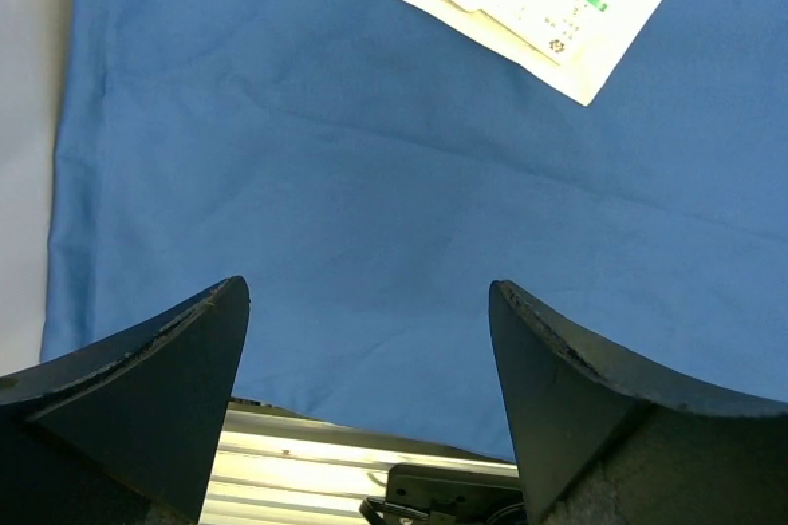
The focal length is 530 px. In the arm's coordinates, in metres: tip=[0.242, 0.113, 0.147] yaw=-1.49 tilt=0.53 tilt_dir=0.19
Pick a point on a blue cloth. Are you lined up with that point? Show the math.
Blue cloth: pixel (275, 123)
Going straight down, the gripper lands at: (397, 174)
Error right in the picture ~ -0.061 m
Error up in the picture ~ 0.026 m
Picture right, in the arm's axes = (cos(yaw), sin(yaw)) = (cos(-1.49), sin(-1.49)) = (0.081, -0.997)
Picture up, in the arm's axes = (-sin(yaw), cos(yaw)) = (0.997, 0.081)
Move = error right * picture right + error up * picture up = -0.061 * (0.081, -0.997) + 0.026 * (0.997, 0.081) = (0.021, 0.063) m
Goal = tip + move = (0.242, 0.113) + (0.021, 0.063) = (0.263, 0.176) m
Distance to move = sqrt(0.021**2 + 0.063**2) = 0.066 m
Lined up (within 0.02 m)? 0.066 >= 0.02, so no
